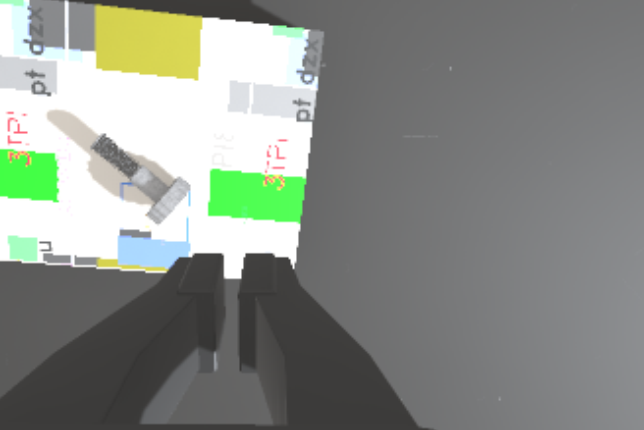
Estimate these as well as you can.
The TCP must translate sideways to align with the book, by 6 cm to the left.
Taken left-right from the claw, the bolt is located 5 cm to the left.
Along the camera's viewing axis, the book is 23 cm out.
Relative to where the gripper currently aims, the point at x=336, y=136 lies 4 cm to the right and 2 cm up.
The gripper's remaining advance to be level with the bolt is 10 cm.
